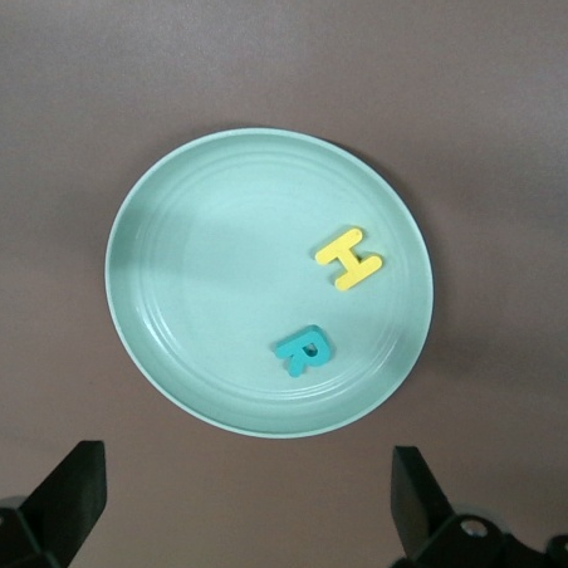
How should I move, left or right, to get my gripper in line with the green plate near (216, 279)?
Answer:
left
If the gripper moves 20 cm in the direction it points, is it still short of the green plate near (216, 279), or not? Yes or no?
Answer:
no
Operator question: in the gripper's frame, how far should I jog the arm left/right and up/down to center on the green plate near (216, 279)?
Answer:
left: 3.1 cm, up: 5.2 cm
